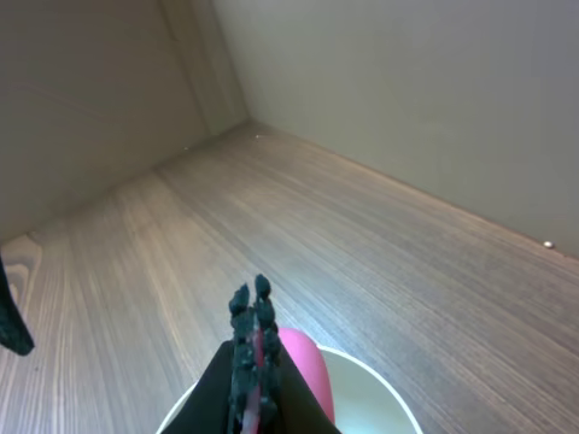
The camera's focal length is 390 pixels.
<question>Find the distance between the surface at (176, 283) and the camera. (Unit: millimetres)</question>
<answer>531</answer>
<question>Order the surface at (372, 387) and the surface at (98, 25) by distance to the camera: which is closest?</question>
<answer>surface at (372, 387)</answer>
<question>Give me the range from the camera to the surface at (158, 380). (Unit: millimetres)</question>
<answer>408</answer>
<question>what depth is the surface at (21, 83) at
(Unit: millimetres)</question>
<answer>705</answer>
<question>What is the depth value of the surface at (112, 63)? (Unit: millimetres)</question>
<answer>774</answer>
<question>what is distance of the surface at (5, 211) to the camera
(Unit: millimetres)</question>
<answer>778</answer>
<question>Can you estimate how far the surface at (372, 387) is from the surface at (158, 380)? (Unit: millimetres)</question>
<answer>261</answer>
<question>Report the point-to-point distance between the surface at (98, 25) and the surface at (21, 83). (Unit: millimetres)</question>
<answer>187</answer>
